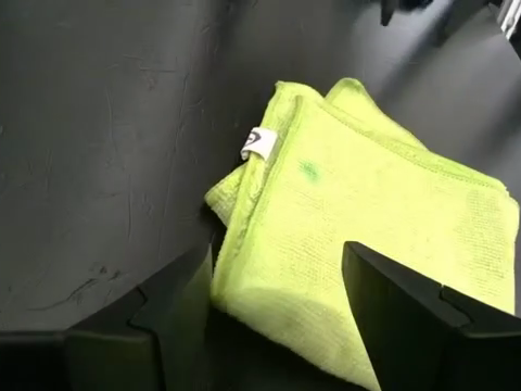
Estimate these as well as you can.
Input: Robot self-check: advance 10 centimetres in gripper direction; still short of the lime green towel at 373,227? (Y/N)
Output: N.
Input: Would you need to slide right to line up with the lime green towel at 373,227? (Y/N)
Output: Y.
